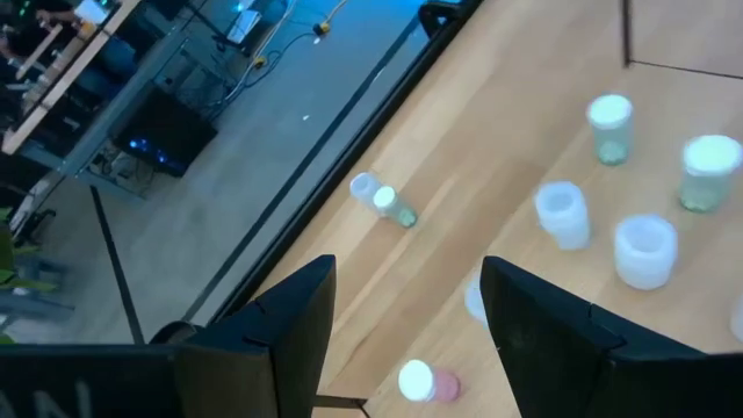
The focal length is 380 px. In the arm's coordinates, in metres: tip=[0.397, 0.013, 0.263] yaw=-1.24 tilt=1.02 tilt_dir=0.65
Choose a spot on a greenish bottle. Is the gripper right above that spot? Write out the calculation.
Greenish bottle: at (389, 203)
Spot straight below the gripper: (537, 396)
Offset right in the picture ≈ -0.100 m
Offset up in the picture ≈ 0.189 m
Picture right, in the arm's axes = (cos(yaw), sin(yaw)) = (cos(-1.24), sin(-1.24)) = (0.325, -0.946)
Picture up, in the arm's axes = (-sin(yaw), cos(yaw)) = (0.946, 0.325)
Move = offset right × picture right + offset up × picture up = -0.100 × (0.325, -0.946) + 0.189 × (0.946, 0.325) = (0.146, 0.156) m
Target = tip + move = (0.397, 0.013) + (0.146, 0.156) = (0.543, 0.169) m
Length of the move = √(0.146² + 0.156²) = 0.214 m
Lined up (within 0.02 m)? 0.214 ≥ 0.02, so no
